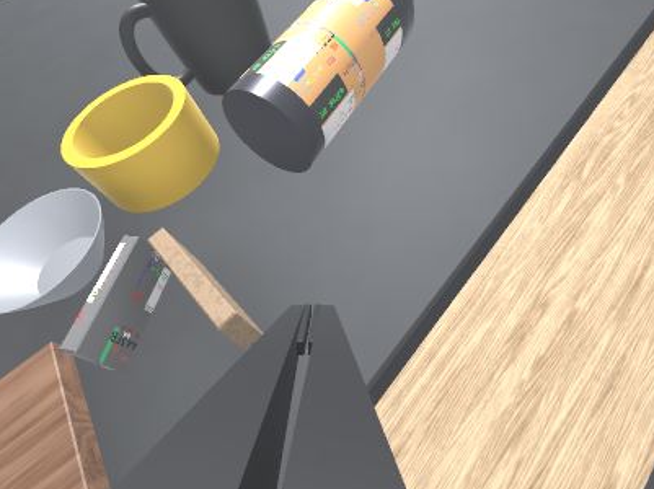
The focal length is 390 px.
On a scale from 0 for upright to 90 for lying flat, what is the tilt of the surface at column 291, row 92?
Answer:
51 degrees
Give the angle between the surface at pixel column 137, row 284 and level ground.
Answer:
90 degrees
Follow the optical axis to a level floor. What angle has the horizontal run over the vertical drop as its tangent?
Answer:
36 degrees
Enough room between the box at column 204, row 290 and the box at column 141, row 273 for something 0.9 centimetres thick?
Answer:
yes
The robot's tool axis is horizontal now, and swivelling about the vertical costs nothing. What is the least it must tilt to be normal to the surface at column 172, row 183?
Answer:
0 degrees
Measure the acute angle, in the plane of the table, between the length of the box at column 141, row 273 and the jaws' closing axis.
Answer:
78 degrees
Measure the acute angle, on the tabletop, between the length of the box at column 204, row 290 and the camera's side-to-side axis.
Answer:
47 degrees
